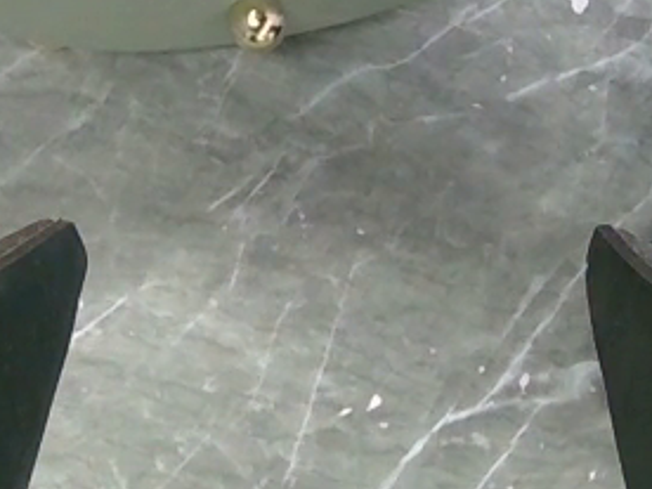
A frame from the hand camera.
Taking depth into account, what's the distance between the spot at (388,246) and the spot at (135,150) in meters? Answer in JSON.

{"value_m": 0.116}

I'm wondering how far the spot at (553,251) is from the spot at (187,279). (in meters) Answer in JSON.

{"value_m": 0.165}

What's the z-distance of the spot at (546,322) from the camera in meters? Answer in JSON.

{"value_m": 0.415}

